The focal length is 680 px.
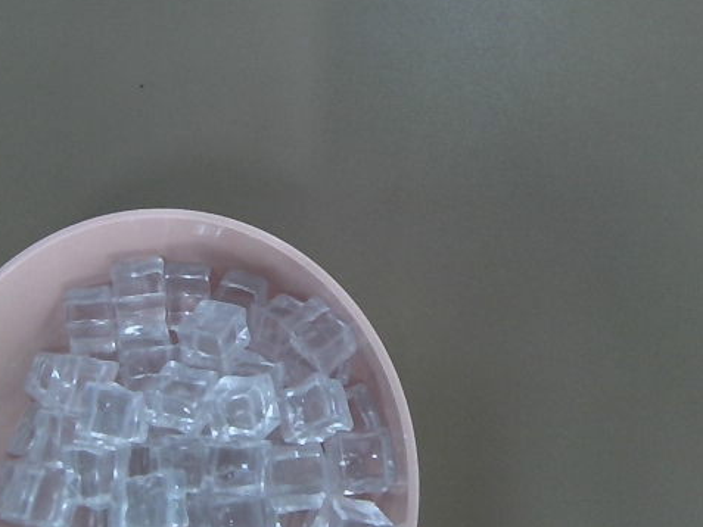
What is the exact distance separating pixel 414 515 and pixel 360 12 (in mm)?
259

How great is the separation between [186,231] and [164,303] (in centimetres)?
4.0

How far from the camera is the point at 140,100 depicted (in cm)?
37.7

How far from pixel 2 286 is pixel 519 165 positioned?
0.245m

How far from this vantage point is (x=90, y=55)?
384 mm

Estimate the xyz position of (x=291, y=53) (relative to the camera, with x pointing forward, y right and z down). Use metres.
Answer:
(0.369, -0.033, -0.115)

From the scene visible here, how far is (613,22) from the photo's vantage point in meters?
0.349

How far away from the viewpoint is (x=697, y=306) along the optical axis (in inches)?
12.92

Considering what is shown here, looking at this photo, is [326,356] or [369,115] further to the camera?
[369,115]

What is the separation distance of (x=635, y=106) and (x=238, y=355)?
23.0 cm

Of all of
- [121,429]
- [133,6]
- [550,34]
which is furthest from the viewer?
[133,6]

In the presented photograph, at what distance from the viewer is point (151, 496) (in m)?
0.273

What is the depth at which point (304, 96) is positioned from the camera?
36.5 cm

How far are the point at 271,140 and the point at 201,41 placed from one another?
0.237 feet

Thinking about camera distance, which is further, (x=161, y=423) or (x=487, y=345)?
(x=487, y=345)

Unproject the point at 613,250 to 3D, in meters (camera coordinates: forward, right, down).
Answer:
(0.336, 0.128, -0.006)

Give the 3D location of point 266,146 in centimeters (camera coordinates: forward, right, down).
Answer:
(36.4, -4.6, -6.3)

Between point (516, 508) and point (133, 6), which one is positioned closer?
point (516, 508)

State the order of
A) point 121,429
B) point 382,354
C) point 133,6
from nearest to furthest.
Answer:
point 382,354 < point 121,429 < point 133,6

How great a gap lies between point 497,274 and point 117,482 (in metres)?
0.198

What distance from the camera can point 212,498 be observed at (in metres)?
0.277

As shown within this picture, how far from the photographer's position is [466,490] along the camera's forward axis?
0.331 metres

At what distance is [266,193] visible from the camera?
361 mm
